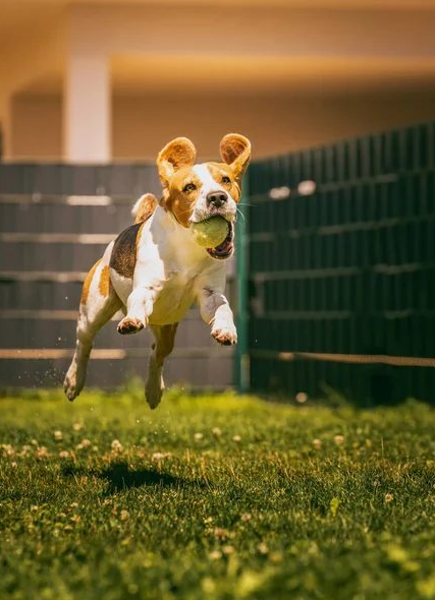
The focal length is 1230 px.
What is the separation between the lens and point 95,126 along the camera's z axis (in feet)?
46.4

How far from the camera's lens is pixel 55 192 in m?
11.2

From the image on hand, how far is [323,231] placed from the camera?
34.8 ft

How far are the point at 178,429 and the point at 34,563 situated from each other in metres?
4.19

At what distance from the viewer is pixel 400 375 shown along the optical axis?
9.90 metres

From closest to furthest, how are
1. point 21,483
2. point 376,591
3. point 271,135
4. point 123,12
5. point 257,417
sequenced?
point 376,591, point 21,483, point 257,417, point 123,12, point 271,135

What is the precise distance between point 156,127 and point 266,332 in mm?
6934

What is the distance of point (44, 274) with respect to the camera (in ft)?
36.5

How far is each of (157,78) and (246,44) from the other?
1.94 meters

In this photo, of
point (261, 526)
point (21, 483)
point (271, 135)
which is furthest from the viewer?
point (271, 135)

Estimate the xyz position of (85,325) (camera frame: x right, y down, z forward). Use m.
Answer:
(-0.72, 0.14, 6.66)

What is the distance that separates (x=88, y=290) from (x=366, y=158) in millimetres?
4180

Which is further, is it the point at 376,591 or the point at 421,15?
the point at 421,15

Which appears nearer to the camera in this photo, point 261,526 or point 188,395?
point 261,526

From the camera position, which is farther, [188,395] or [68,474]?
[188,395]

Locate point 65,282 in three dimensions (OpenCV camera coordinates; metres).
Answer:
(-1.37, -0.16, 11.07)

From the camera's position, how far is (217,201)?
5450 millimetres

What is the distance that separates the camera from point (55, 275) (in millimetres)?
11104

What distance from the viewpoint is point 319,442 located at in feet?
24.6

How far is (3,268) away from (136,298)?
5700 mm

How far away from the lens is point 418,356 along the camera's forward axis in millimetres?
9685

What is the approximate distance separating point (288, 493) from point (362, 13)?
33.6 feet

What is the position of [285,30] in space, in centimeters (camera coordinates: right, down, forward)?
(81, -322, 1462)
